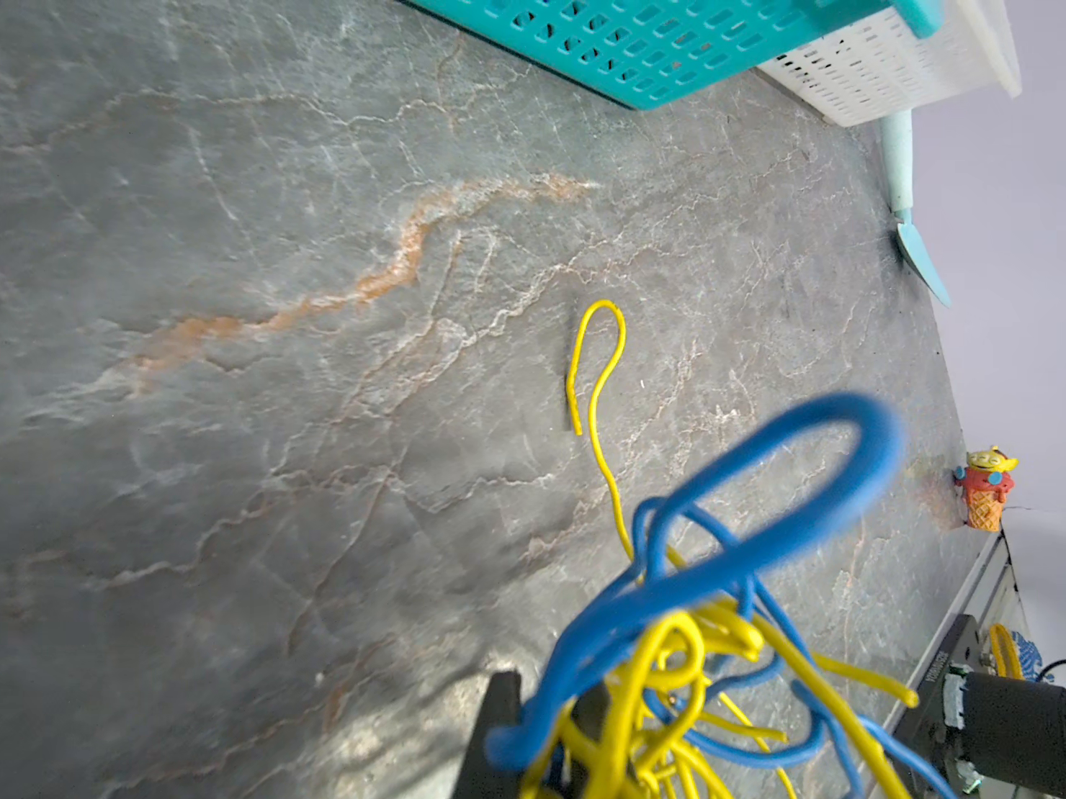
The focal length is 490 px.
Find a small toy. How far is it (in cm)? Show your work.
Position in the image: (984, 481)
Opposite edges: (969, 524), (994, 446)
Size in the image = √((994 − 969)² + (524 − 446)²) = 82 px
Real size ≈ 7.3 cm
Depth = focal length × real size / size in the image = 490 × 7.3 / 82 = 43.6 cm
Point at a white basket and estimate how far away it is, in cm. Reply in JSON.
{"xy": [865, 73], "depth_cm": 31.5}
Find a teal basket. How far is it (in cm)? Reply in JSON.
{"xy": [644, 52], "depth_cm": 18.3}
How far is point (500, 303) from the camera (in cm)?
16.7
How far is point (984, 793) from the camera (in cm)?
37.1
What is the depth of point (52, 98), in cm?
10.3
